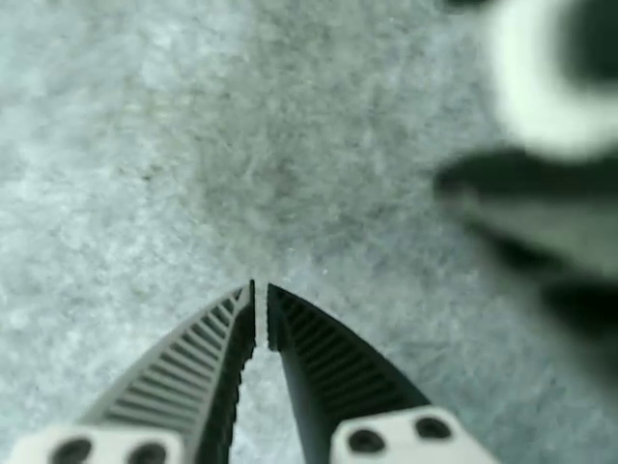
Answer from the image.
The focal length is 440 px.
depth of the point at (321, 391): 88 millimeters.
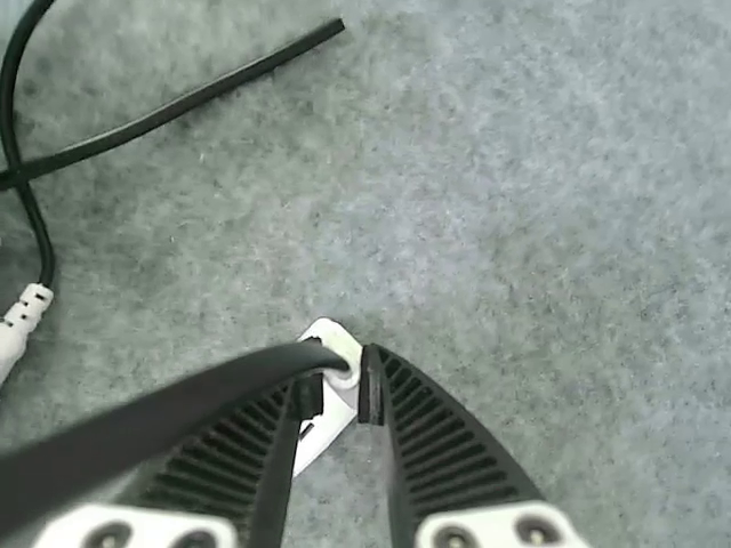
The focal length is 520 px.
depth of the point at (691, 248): 240 millimeters.
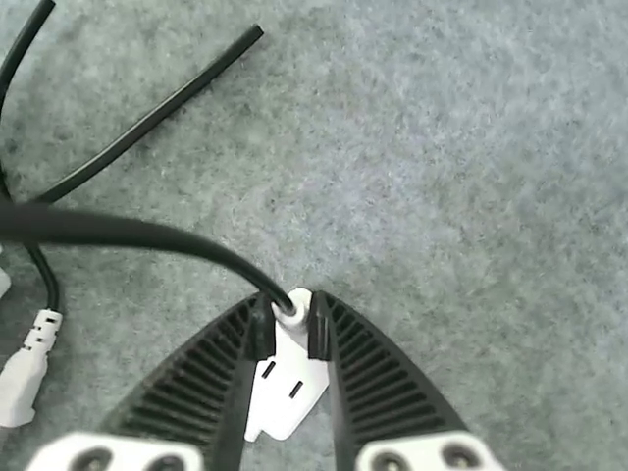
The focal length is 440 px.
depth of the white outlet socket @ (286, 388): 168 millimeters.
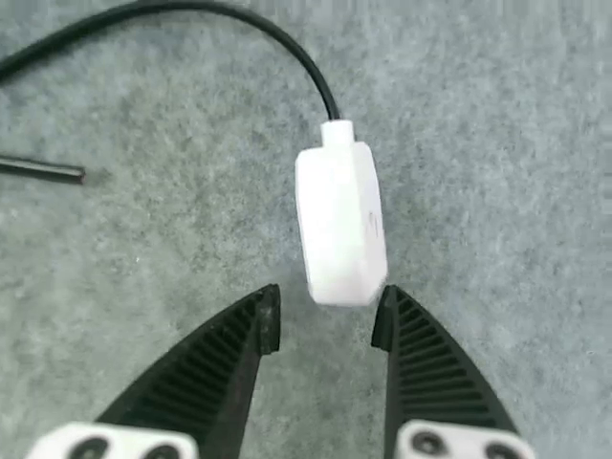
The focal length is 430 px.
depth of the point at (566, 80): 245 millimeters.
